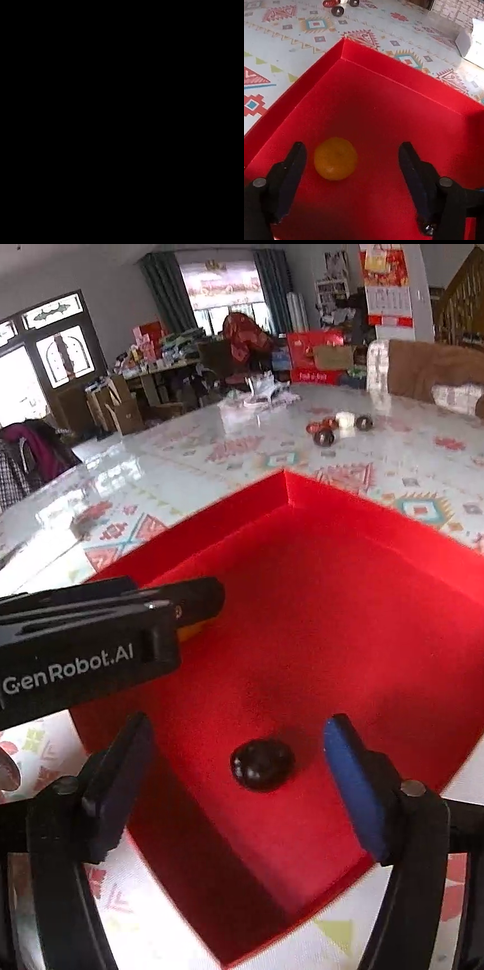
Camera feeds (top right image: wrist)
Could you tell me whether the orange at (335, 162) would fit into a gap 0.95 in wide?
No.

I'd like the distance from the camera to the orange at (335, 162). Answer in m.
0.133

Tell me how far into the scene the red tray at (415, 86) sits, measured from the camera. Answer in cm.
24.5

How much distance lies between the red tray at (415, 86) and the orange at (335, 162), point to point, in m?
0.161

